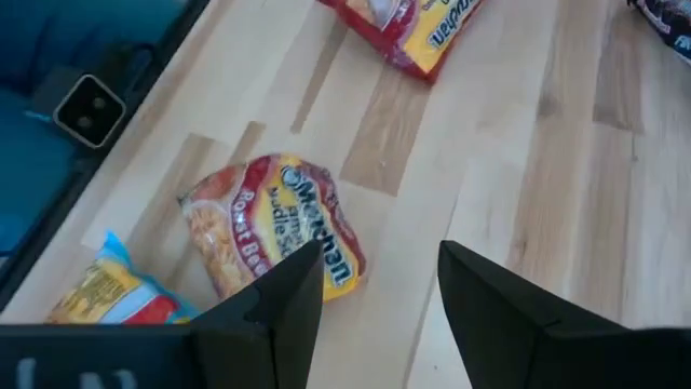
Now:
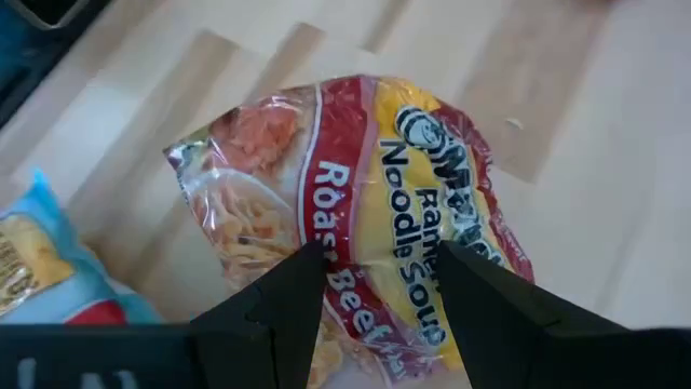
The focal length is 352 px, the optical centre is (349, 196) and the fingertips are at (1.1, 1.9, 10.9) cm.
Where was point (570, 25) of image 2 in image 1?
[409, 102]
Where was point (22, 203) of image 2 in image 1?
[104, 250]
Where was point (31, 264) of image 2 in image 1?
[120, 279]
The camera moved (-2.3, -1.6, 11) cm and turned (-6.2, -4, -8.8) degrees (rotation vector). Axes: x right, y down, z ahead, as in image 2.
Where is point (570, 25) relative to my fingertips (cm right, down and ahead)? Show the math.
In image 1: (409, 102)
Lens distortion: small
Without the rotation = (409, 102) rotated by (6.2, 4, 8.8) degrees = (455, 71)
Parallax in x = 455 - 570 = -115 px
Pixels from centre = 455 - 349 = 106 px
Depth = (focal length * move right - pixels from centre * move ahead) / parallax = (352 * (-2.3) - 106 * 11) / (-115) = (-809.6 - 1166) / (-115) = -1975.6 / (-115) = 17.2 cm
Right of the camera: about 11.0 cm
Down from the camera: about -8.5 cm
Offset = (right, down, depth) - fingertips = (11.0, -8.5, 17.2) - (1.1, 1.9, 10.9) = (9.9, -10.4, 6.3) cm
Between the fingers? no
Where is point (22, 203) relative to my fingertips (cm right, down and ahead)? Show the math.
In image 1: (104, 250)
Lens distortion: small
Without the rotation = (104, 250) rotated by (6.2, 4, 8.8) degrees = (138, 176)
Parallax in x = 138 - 22 = 116 px
Pixels from centre = 138 - 349 = -211 px
Depth = (focal length * move right - pixels from centre * move ahead) / parallax = (352 * (-2.3) - (-211) * 11) / 116 = (-809.6 - (-2321)) / 116 = 1511.4 / 116 = 13.0 cm
Right of the camera: about -12.3 cm
Down from the camera: about 0.3 cm
Offset = (right, down, depth) - fingertips = (-12.3, 0.3, 13.0) - (1.1, 1.9, 10.9) = (-13.4, -1.6, 2.1) cm
Between the fingers? no
